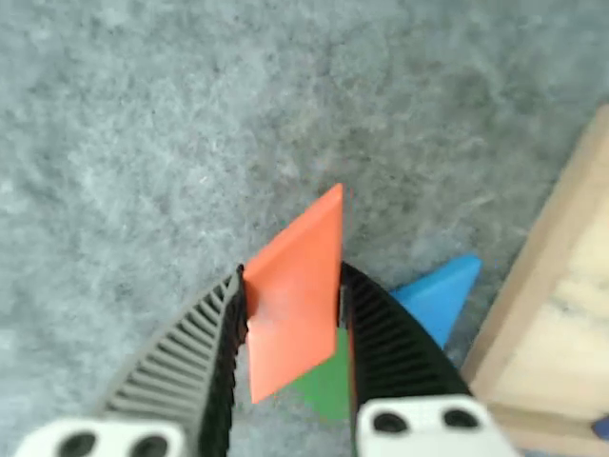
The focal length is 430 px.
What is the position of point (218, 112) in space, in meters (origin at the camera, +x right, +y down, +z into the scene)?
(-0.019, -0.028, 0.106)

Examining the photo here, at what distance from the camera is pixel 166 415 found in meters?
0.078

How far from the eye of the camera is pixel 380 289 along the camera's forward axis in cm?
11.3

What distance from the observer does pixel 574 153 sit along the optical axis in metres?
0.108

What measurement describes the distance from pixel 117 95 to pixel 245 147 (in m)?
0.032

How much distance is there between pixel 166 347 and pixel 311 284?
0.039 m

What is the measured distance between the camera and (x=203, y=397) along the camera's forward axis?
82mm

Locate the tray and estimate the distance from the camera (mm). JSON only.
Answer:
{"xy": [542, 285], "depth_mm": 120}

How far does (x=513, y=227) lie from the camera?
118mm

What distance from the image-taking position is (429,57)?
3.84 inches

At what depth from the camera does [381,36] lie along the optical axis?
0.096m

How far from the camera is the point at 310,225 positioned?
106 millimetres

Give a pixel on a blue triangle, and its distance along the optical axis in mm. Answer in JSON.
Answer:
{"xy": [436, 296], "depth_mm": 125}

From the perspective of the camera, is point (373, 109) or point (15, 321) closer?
point (373, 109)

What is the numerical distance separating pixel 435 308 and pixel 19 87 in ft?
0.404

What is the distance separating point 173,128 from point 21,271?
66 mm

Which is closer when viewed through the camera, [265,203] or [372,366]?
[372,366]

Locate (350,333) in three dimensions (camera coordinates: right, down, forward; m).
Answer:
(0.013, 0.025, 0.101)
